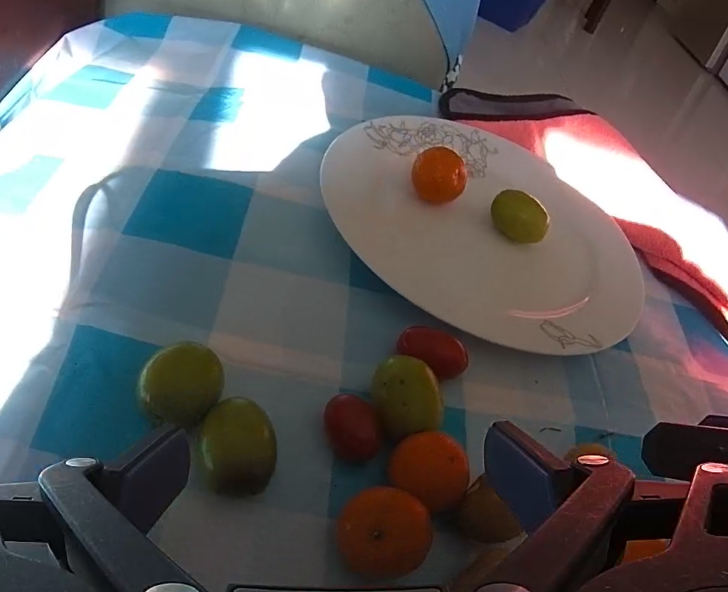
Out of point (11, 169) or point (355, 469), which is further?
point (11, 169)

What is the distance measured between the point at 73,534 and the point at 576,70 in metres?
1.90

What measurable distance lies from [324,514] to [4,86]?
331 millimetres

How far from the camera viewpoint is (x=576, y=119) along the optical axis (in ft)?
1.39

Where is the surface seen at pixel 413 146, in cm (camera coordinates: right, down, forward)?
(3.3, -9.8, 36.2)

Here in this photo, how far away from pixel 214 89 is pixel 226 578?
1.040 feet

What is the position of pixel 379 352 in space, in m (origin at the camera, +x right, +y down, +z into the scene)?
(0.007, 0.025, 0.250)

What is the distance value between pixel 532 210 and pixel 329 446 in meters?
0.19

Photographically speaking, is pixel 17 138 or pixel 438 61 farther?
pixel 438 61

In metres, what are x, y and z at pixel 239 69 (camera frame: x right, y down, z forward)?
(-0.092, -0.170, 0.393)

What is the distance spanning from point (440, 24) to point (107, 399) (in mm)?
383

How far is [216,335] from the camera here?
23.1 centimetres

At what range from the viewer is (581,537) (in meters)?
0.07

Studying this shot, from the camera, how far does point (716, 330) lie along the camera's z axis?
0.35 m

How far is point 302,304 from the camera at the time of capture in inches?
10.07

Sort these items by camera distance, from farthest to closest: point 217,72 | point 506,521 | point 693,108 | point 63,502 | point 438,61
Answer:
point 693,108 > point 438,61 > point 217,72 > point 506,521 > point 63,502

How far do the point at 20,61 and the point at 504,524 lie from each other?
1.294ft

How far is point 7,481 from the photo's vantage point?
16.4 cm

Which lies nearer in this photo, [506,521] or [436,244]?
[506,521]

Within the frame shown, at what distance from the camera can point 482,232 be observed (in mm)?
327

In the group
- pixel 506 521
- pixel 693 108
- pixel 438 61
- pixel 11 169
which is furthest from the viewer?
pixel 693 108

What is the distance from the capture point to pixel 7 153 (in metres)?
0.27

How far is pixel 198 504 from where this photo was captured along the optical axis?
0.18 m
